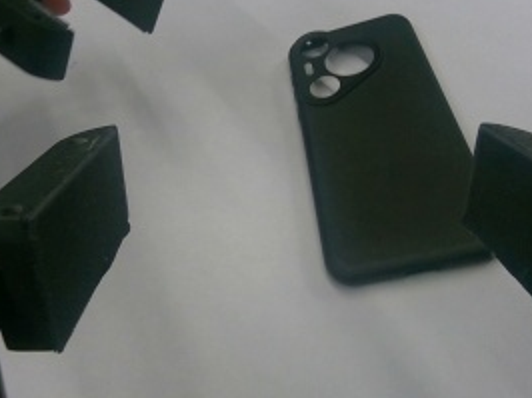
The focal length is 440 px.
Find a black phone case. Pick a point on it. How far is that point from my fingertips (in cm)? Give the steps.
Where the fingertips would meet: pixel (299, 183), depth ~ 11.2 cm
Black phone case: pixel (385, 143), depth ~ 22.0 cm
Forward = object depth - fingertip depth = 22.0 - 11.2 = 10.8 cm
Right of the fingertips ~ 5.2 cm
Down from the fingertips ~ -1.4 cm
Total distance = sqrt(forward**2 + right**2 + down**2) = sqrt(10.8**2 + 5.2**2 + (-1.4)**2) = 12.1 cm
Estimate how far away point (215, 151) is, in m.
0.261
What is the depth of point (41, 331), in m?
0.069
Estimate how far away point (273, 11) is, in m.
0.326
